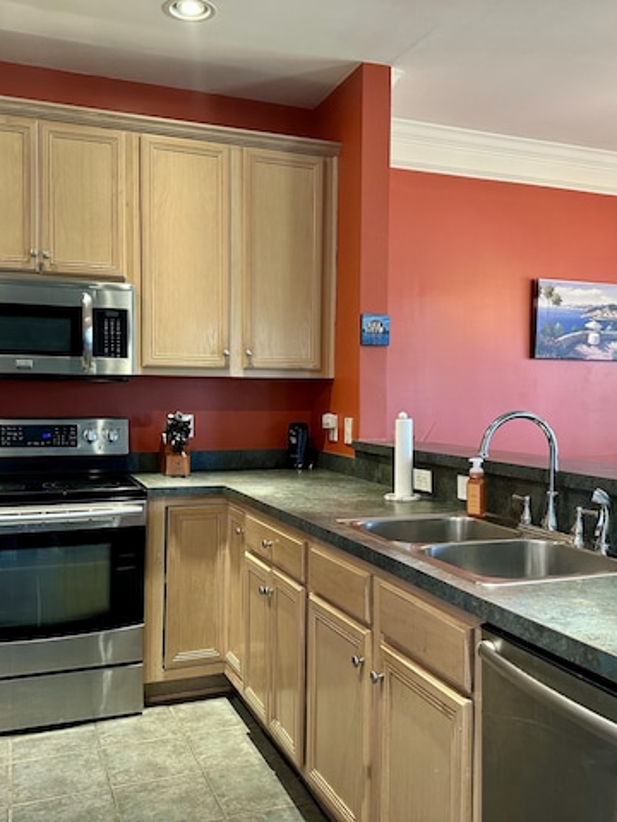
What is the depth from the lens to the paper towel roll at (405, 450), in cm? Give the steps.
Opposite edges: (402, 410), (404, 501)
True size across the line of sight ≈ 31.9 cm
Size in pixels = √((404 − 402)² + (501 − 410)²) = 91 px
Focal length ≈ 750 px
Distance from the camera = focal length × true size ÷ size in pixels = 750 × 31.9 ÷ 91 = 262.9 cm
